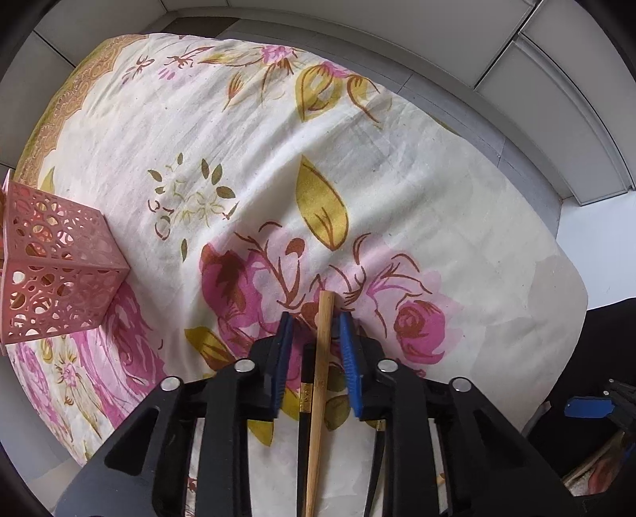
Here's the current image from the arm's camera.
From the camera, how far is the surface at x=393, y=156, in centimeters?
about 12.8 cm

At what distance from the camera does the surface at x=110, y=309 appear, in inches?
about 5.2 in

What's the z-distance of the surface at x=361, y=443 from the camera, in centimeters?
about 12.2 cm

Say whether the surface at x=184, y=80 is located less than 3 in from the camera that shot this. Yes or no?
no

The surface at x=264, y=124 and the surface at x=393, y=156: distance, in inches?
about 3.2 in

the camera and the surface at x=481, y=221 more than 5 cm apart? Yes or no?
yes

